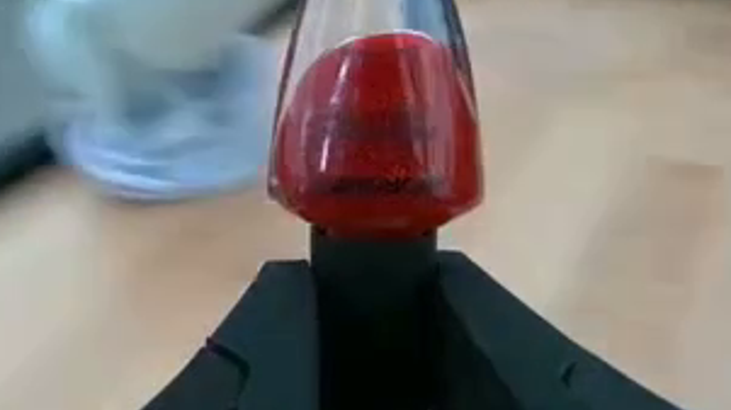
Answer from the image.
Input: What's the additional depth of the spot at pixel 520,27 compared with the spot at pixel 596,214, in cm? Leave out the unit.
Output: 23.0
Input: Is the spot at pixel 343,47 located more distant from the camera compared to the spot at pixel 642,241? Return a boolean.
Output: false
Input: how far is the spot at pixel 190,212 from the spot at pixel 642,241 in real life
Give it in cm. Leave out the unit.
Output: 22.8
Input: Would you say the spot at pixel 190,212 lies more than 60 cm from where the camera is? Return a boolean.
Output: false
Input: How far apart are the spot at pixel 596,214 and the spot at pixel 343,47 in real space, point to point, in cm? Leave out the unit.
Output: 33.1
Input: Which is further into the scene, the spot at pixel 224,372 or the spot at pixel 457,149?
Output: spot at pixel 457,149
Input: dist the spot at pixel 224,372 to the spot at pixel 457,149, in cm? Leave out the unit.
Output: 4.0
